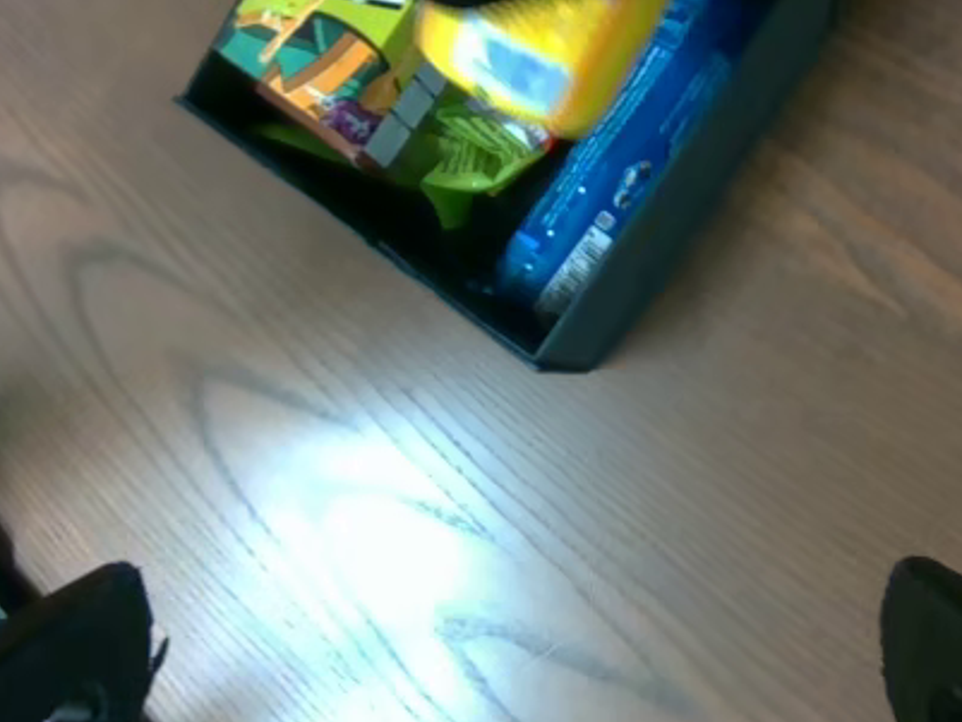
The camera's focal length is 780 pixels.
### Current distance from fingertips to the blue packet at x=615, y=164? No need to be exact.
roughly 23 cm

